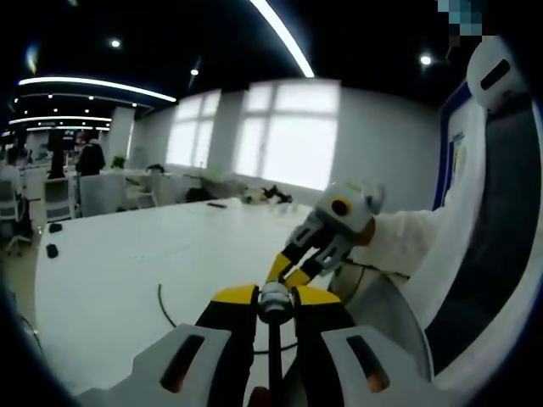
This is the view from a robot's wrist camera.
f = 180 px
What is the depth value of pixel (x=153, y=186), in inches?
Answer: 96 inches
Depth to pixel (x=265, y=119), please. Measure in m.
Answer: 2.56 metres
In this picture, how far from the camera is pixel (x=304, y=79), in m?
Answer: 2.23 metres
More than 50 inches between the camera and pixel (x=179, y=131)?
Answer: yes
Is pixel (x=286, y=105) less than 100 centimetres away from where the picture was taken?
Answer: no
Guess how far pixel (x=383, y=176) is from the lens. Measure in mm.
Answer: 1982 millimetres
